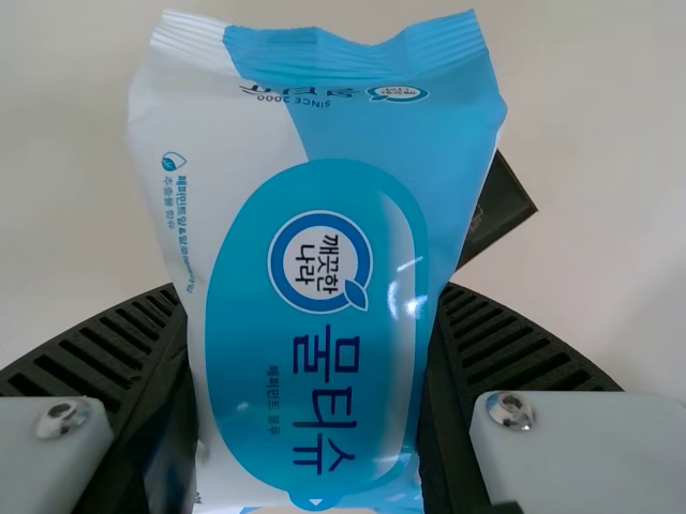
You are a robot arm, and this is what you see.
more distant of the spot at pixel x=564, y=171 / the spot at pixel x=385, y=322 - The spot at pixel x=564, y=171.
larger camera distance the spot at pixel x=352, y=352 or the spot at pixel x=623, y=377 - The spot at pixel x=623, y=377.
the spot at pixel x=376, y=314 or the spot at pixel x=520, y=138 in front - The spot at pixel x=376, y=314.
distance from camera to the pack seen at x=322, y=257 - 8.7 cm.
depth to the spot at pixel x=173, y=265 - 8.9 cm.
